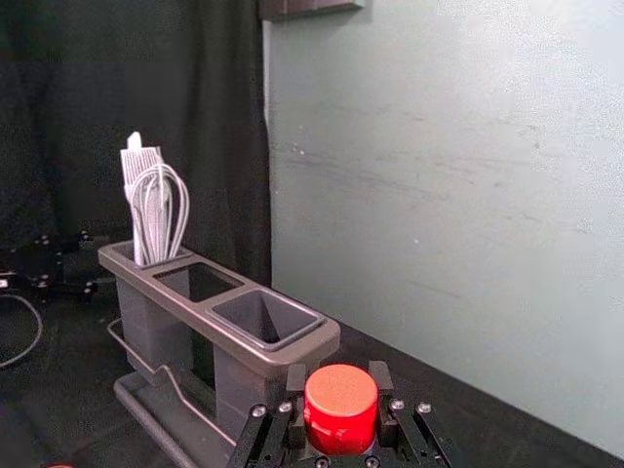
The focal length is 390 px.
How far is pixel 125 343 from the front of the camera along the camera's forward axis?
34.2cm

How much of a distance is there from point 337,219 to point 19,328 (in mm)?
609

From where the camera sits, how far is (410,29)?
2.230 ft

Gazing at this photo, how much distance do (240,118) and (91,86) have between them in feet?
1.038

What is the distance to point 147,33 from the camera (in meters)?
0.788

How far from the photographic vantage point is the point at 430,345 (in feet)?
2.607

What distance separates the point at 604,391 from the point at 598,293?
6.36 inches

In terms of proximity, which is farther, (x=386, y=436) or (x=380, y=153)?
(x=380, y=153)

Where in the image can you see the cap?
(339,407)

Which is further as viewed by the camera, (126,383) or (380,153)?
(380,153)

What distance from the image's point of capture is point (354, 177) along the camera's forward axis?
2.716ft

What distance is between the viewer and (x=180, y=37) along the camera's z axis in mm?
823

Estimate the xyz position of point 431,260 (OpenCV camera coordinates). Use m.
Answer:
(0.235, 0.051, 0.750)

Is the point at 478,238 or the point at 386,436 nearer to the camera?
the point at 386,436

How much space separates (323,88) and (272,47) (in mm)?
187

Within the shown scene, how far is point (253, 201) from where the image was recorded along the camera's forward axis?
0.987 meters

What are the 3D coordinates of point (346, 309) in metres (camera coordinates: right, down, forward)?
(0.085, 0.180, 0.927)

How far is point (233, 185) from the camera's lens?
98.0 centimetres
